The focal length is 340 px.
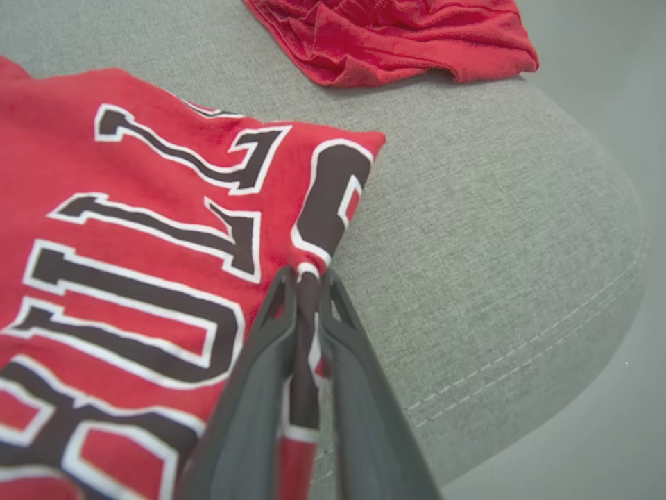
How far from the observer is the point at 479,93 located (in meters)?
0.20

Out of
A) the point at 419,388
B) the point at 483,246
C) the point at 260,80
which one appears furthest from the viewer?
the point at 260,80

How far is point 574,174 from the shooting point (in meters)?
0.17

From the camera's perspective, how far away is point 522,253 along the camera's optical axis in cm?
14.6

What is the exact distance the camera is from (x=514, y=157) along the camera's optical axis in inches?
6.83

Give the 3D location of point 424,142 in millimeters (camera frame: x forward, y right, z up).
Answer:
(172, 44, 52)

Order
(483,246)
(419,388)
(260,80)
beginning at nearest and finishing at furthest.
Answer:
(419,388) < (483,246) < (260,80)

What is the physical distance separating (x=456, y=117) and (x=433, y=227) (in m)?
0.07

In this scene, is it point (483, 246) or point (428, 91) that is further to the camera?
point (428, 91)

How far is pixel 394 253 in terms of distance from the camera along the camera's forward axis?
0.455 ft

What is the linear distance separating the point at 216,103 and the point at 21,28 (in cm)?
15.4

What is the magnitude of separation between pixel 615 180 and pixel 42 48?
317 mm

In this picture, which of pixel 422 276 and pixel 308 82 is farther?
pixel 308 82

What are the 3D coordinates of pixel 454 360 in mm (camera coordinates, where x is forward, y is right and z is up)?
(123, 41, -38)

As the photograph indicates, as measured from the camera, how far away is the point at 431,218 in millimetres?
149

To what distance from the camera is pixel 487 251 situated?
0.14 metres

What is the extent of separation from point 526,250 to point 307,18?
165 millimetres

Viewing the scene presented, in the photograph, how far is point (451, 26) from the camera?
196 mm

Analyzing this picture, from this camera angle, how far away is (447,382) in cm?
12.1

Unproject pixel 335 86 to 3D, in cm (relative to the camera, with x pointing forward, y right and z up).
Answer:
(18.5, 0.1, 8.8)

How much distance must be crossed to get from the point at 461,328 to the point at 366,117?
111 mm

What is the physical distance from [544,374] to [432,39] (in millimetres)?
175

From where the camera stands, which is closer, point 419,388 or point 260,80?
point 419,388
